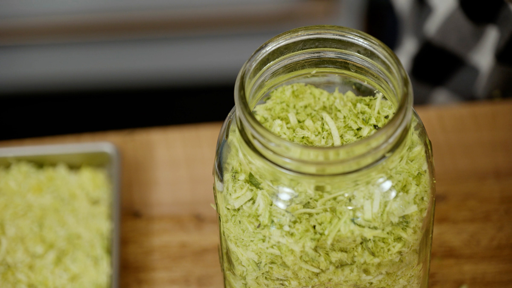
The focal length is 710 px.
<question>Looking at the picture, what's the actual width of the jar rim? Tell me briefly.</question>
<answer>Looks like 3 inches.</answer>
